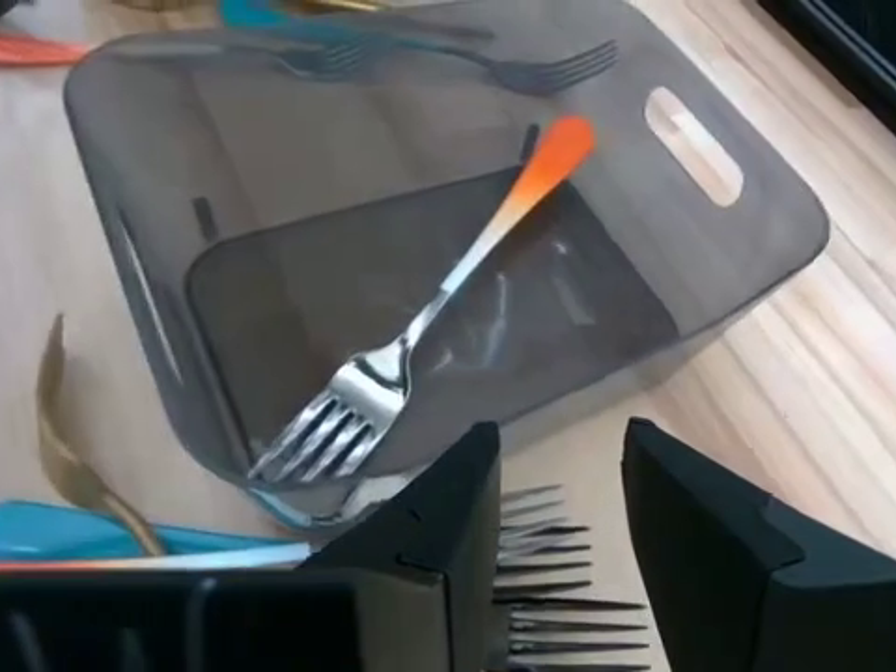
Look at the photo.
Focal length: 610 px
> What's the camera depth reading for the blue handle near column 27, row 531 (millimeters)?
approximately 169 millimetres
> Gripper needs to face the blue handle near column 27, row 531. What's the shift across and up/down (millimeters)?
left 146 millimetres, down 54 millimetres
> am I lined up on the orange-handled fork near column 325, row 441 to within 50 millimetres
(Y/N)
N
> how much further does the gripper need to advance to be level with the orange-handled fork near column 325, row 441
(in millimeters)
approximately 81 millimetres
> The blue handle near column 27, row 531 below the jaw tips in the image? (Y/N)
Y
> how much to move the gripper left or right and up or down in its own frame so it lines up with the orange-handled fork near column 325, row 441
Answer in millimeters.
left 72 millimetres, down 47 millimetres
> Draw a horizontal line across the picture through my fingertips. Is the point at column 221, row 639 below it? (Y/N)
Y
